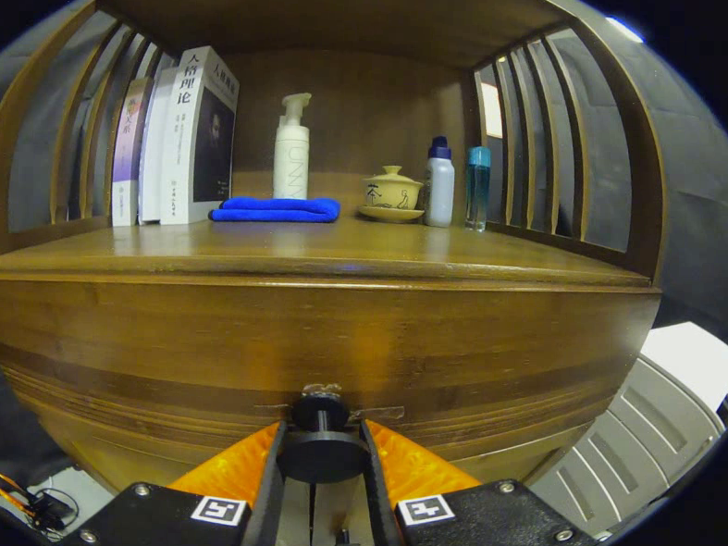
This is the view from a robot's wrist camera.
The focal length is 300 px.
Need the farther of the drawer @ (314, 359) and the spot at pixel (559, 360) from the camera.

I'd go with the spot at pixel (559, 360).

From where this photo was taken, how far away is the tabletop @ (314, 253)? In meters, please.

Somewhere near 0.136 m.

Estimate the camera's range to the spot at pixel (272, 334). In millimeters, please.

It's 122 mm away.

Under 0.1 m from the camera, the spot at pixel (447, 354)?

No.

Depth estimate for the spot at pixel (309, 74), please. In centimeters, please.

I'd estimate 39.3 cm.

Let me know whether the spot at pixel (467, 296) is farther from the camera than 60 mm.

Yes.

